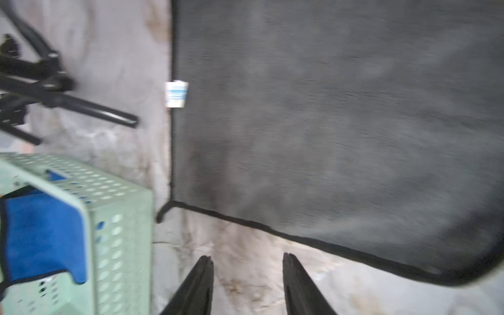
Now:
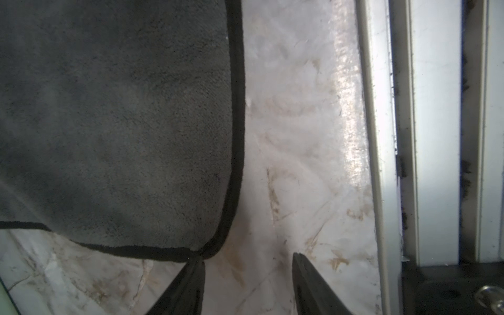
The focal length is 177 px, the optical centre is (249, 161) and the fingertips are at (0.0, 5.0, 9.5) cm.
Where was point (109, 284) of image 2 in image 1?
[247, 287]
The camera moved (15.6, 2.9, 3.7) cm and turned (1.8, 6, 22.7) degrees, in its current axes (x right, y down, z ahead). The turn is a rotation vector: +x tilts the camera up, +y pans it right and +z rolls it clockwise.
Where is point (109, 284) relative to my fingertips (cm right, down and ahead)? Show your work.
Same point in image 1: (247, 287)
Lens distortion: small
Without the rotation = (247, 287) rotated by (-1.8, -6, -22.7) degrees = (279, 289)
Disparity in x = 279 - 109 = 170 px
Pixels from centre = 279 - 249 = 30 px
Depth = (focal length * move right - pixels from centre * move ahead) / disparity = (177 * 15.6 - 30 * 3.7) / 170 = (2761.2 - 111) / 170 = 2650.2 / 170 = 15.6 cm
Right of the camera ~ -12.4 cm
Down from the camera ~ 10.2 cm
Offset = (right, down, depth) - fingertips = (-12.4, 10.2, 15.6) - (0.0, 5.0, 9.5) = (-12.4, 5.2, 6.1) cm
Is that point where the fingertips would close? no
